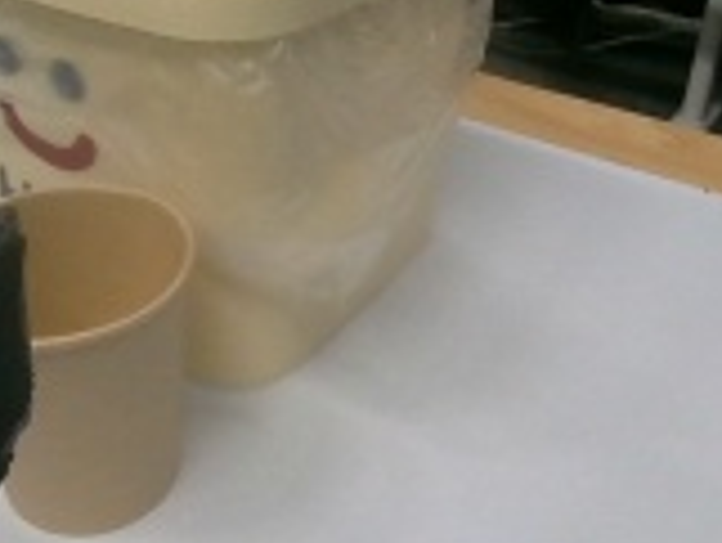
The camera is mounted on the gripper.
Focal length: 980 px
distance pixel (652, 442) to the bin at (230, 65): 18.6 cm
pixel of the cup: (100, 356)
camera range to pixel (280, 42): 25.6 cm
